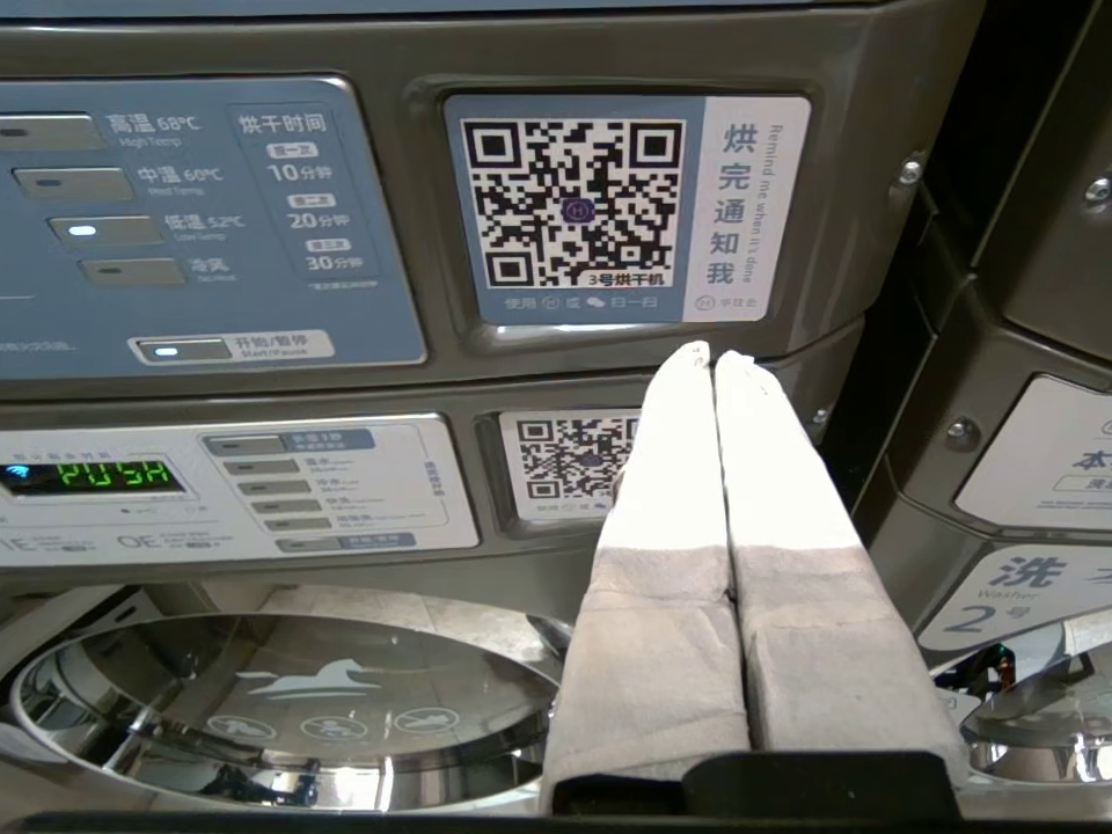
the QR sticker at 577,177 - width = 6 centimeters
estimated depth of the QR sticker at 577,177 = 22 centimeters
